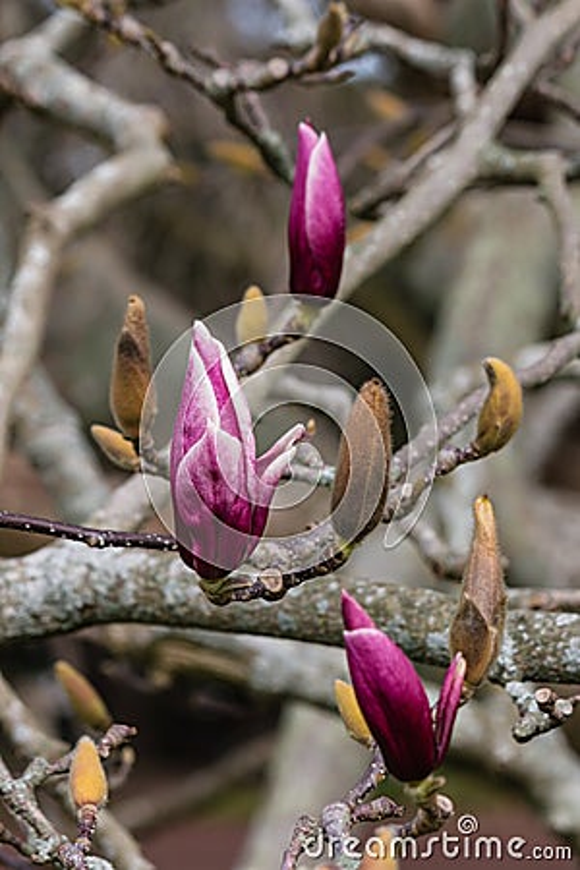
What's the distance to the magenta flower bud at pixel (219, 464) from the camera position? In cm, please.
47.5 centimetres.
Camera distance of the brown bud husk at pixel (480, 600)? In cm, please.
Its depth is about 51.2 centimetres.
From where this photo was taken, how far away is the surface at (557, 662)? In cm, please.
Its depth is about 54.5 centimetres.
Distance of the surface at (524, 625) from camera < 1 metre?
Yes.
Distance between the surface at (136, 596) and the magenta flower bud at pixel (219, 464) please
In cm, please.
Straight line: 15.2 centimetres.
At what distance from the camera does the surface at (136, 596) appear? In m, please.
I'd say 0.617 metres.
